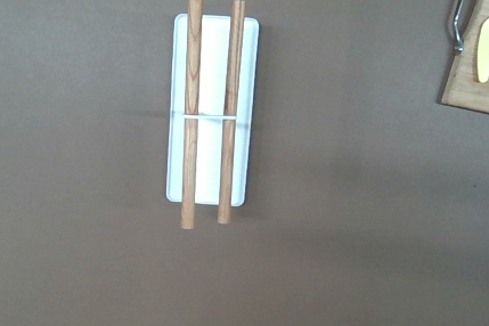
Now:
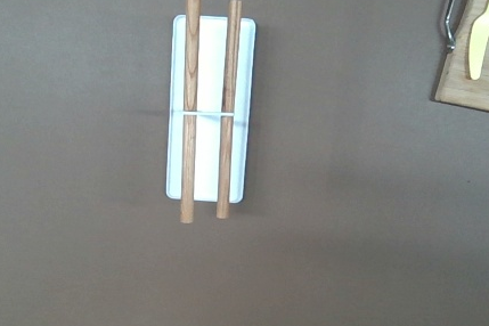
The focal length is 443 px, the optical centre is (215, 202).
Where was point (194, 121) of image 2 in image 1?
[195, 125]
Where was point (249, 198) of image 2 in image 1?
[250, 201]
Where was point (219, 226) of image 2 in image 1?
[220, 230]
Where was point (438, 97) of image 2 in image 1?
[445, 100]
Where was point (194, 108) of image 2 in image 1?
[195, 112]
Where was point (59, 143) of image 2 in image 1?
[57, 144]
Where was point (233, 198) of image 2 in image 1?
[234, 202]
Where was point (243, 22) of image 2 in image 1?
[246, 22]
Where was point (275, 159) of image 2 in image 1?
[277, 161]
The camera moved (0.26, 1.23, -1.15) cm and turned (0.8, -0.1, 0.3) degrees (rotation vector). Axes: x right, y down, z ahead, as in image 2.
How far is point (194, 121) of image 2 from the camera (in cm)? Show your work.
Same point in image 1: (195, 125)
Lens distortion: small
Without the rotation = (195, 125) rotated by (-0.8, 0.1, -0.3) degrees = (195, 131)
Parallax in y = 131 - 121 = 10 px
Pixels from centre = 131 - 202 = -71 px
Depth = (focal length × move down - pixels from centre × move ahead) / parallax = (443 × 1.23 - (-71) × (-1.15)) / 10 = (544.89 - 81.65) / 10 = 463.24 / 10 = 46.3 cm
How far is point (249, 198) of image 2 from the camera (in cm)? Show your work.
Same point in image 1: (250, 201)
Lens distortion: small
Without the rotation = (250, 201) rotated by (-0.8, 0.1, -0.3) degrees = (251, 207)
Parallax in y = 207 - 198 = 9 px, too small to triangulate
Estimated depth ≈ 62.0 cm
